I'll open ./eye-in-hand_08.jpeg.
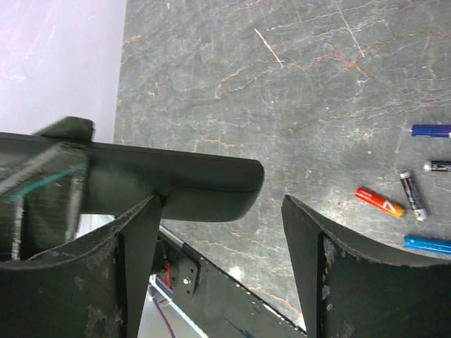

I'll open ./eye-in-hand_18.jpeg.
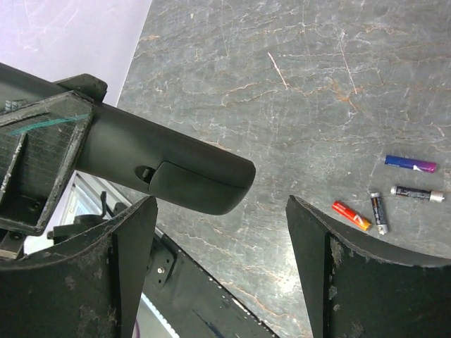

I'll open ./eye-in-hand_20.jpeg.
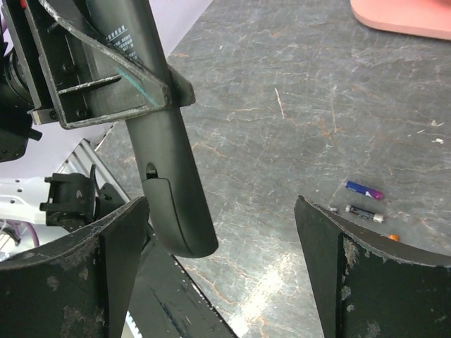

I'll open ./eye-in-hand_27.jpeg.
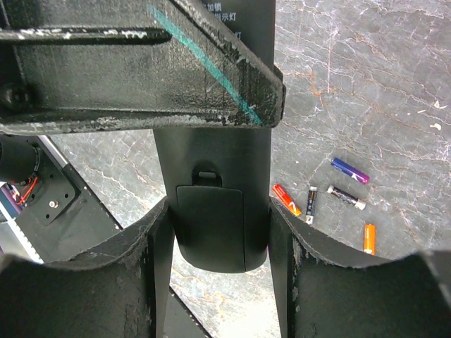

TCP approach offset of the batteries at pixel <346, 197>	3 inches
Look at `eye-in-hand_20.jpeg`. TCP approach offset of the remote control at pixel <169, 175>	1 inch
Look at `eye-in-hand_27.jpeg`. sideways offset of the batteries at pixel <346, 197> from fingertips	Right 5 inches
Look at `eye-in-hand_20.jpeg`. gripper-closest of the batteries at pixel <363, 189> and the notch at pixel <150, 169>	The notch
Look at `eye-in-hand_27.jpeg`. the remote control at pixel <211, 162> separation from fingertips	2 inches
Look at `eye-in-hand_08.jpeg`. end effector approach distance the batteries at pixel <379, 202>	2 inches
